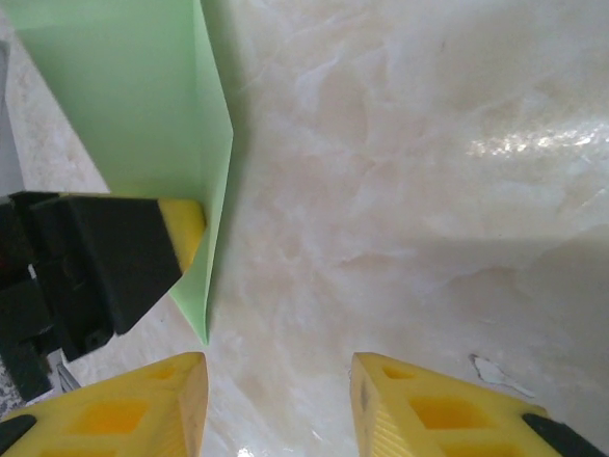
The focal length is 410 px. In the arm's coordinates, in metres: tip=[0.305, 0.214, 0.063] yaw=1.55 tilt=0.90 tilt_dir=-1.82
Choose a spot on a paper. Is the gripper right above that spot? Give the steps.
Paper: pixel (138, 17)
Spot straight below the gripper: (411, 302)
Offset right in the image ≈ -0.152 m
Offset up in the image ≈ 0.102 m
Image right, in the arm's axes = (cos(yaw), sin(yaw)) = (cos(1.55), sin(1.55)) = (0.021, 1.000)
Image up, in the arm's axes = (-sin(yaw), cos(yaw)) = (-1.000, 0.021)
Move = offset right × image right + offset up × image up = -0.152 × (0.021, 1.000) + 0.102 × (-1.000, 0.021) = (-0.105, -0.150) m
Goal = tip + move = (0.305, 0.214) + (-0.105, -0.150) = (0.200, 0.064) m
Length of the move = √((-0.105)² + (-0.150)²) = 0.183 m
Lined up (within 0.02 m)? 0.183 ≥ 0.02, so no
